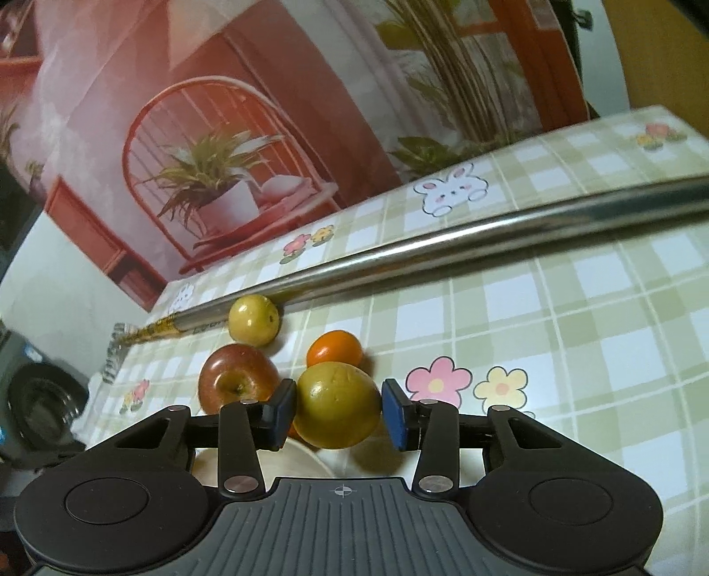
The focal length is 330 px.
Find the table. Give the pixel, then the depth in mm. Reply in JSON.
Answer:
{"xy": [597, 310], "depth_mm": 155}

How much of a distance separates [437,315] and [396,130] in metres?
0.418

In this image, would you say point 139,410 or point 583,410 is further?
point 139,410

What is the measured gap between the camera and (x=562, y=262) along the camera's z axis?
0.188m

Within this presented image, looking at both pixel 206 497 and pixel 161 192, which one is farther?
pixel 161 192

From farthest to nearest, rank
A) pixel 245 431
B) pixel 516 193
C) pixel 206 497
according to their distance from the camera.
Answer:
pixel 516 193, pixel 245 431, pixel 206 497

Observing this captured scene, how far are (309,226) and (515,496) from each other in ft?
1.417

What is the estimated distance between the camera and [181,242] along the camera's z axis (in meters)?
0.732

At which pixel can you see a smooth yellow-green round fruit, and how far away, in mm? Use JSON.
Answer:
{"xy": [337, 410], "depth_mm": 133}

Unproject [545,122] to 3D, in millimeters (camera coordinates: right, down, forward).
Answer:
(347, -319, 419)

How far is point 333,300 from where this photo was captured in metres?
0.300

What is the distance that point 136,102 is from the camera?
1.504 feet

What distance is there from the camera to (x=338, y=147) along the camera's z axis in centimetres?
54.3

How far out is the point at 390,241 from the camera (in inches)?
12.34

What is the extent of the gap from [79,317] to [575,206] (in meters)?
1.706

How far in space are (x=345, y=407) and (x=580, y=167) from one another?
0.298 meters

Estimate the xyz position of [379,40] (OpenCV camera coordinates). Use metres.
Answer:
(0.058, -0.416, 0.383)

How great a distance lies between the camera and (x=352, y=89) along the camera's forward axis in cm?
45.6

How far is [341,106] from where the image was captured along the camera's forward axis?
0.480m
